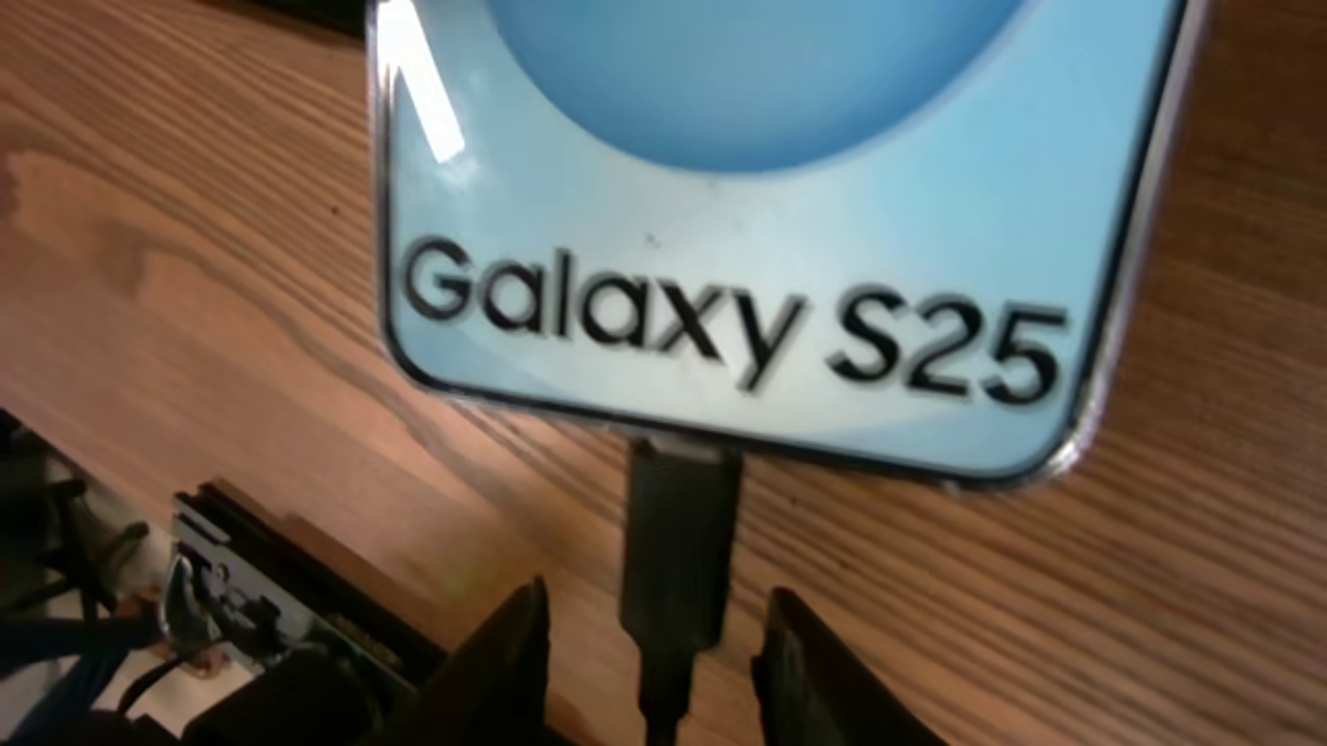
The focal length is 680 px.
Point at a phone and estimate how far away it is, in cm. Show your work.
Pixel: (761, 218)
Edges: (378, 244), (1143, 244)
Size in pixels = 1143 − 378 = 765 px
True size ≈ 7.1 cm
Distance = focal length × true size ÷ size in pixels = 680 × 7.1 ÷ 765 = 6.3 cm
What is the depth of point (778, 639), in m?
0.08
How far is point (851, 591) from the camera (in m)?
0.23
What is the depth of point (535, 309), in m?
0.07
